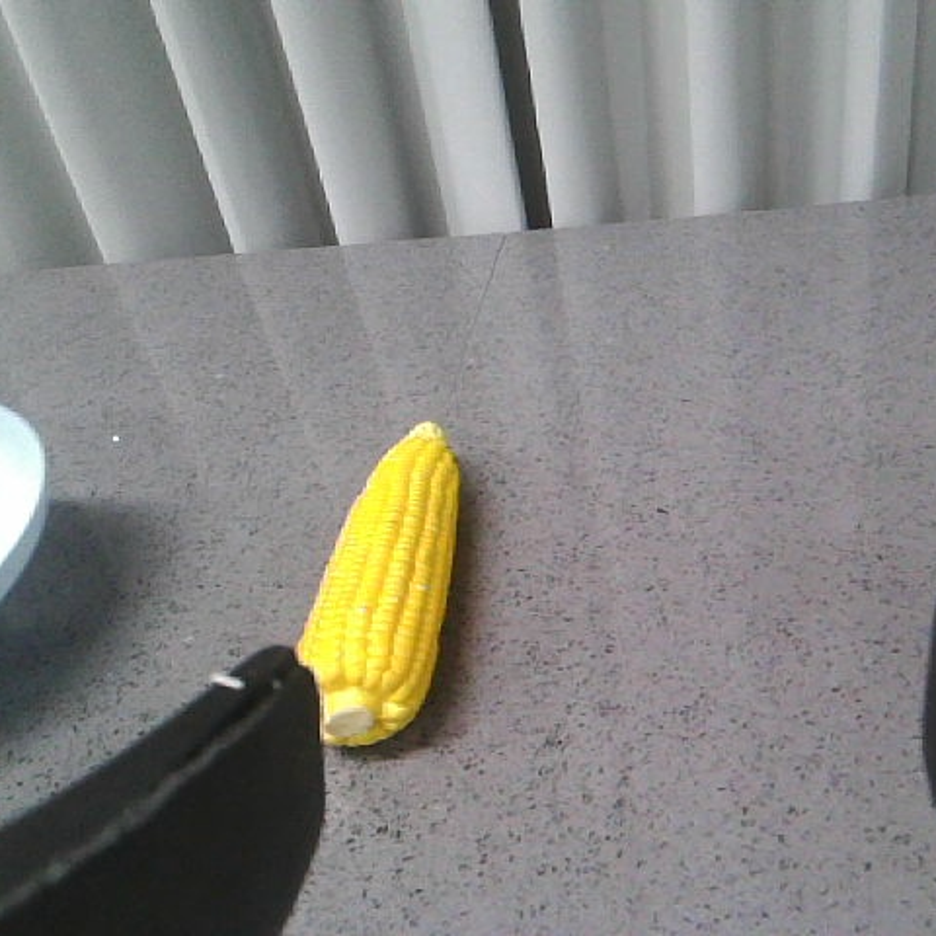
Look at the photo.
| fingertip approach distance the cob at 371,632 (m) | 0.194 |
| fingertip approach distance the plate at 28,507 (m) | 0.244 |
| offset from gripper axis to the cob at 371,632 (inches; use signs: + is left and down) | 3.5, 4.3 |
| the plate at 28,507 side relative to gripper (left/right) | left |
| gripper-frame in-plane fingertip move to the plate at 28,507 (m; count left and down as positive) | 0.231, 0.084 |
